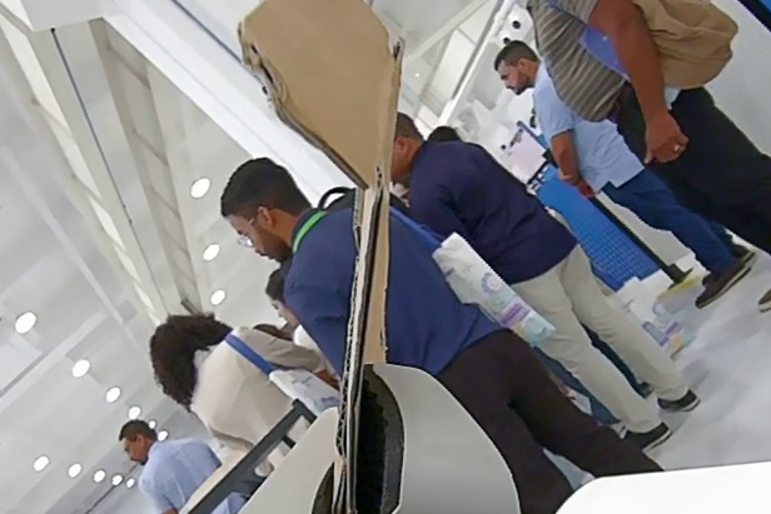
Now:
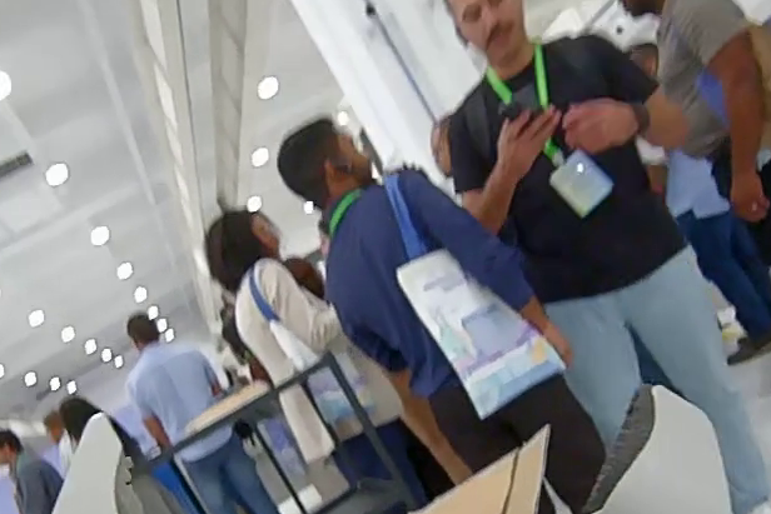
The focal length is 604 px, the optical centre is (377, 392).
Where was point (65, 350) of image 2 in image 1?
[76, 486]
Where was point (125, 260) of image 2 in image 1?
[111, 385]
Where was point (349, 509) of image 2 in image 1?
out of view
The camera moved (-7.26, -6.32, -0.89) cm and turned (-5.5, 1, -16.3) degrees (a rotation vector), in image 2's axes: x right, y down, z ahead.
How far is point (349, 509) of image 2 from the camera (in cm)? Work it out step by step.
In image 1: out of view, so can't triangulate
Estimated depth ≈ 151.9 cm
